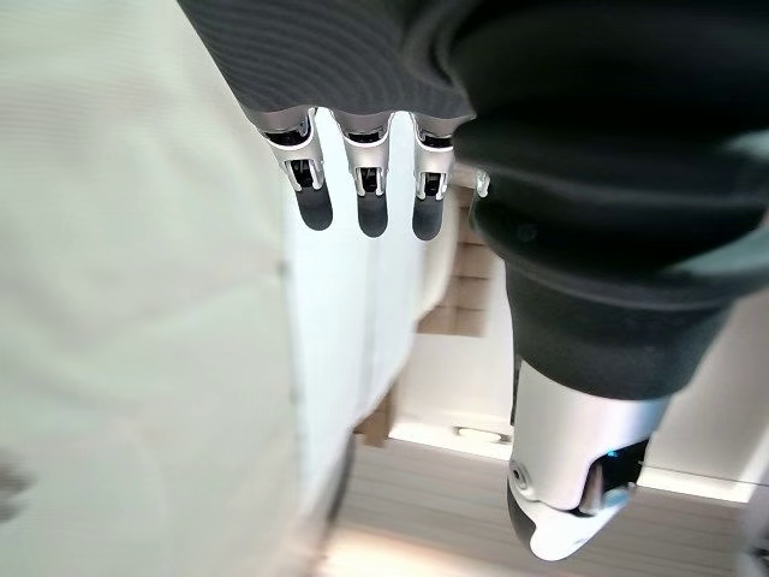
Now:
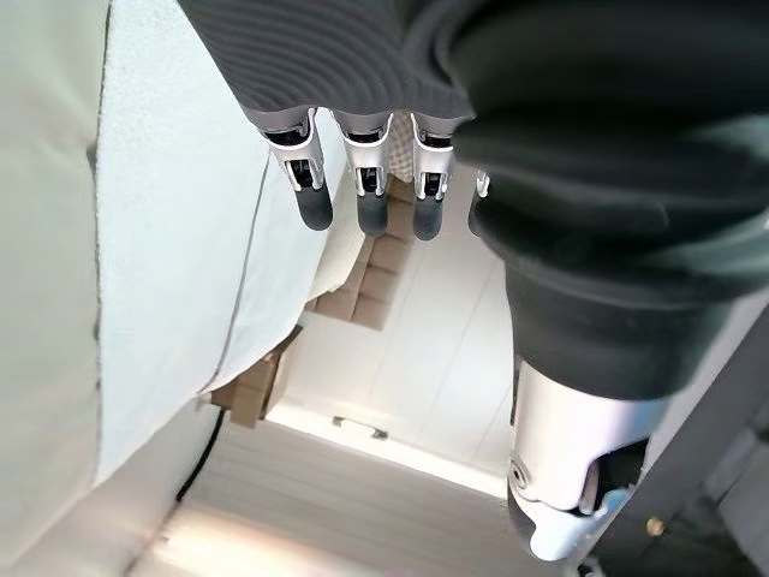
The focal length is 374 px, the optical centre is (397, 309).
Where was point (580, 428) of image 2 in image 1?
on the gripper
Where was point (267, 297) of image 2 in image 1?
[387, 332]
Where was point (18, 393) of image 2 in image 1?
[260, 456]
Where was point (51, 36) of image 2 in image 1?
[251, 198]
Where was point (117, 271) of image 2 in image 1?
[300, 347]
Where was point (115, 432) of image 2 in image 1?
[308, 471]
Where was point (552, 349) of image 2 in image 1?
on the gripper
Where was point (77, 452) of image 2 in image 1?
[290, 493]
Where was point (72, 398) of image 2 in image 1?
[285, 451]
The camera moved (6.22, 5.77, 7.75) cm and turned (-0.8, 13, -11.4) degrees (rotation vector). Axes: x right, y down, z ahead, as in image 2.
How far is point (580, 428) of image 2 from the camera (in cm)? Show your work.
Match in image 1: it moves with the camera, so can't triangulate
Depth by eye ≈ 6.8 cm
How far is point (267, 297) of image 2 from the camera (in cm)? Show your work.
Match in image 1: (387, 332)
Lens distortion: small
Without the rotation = (387, 332) rotated by (0.8, -13, 11.4) degrees = (297, 316)
Shift in x = 297 - 267 = 30 px
Pixels from centre = 297 - 397 = -100 px
Depth = (focal length · move right - pixels from centre · move ahead) / shift = (374 · 6.22 - (-100) · 7.75) / 30 = (2326.28 - (-775)) / 30 = 3101.28 / 30 = 103.4 cm
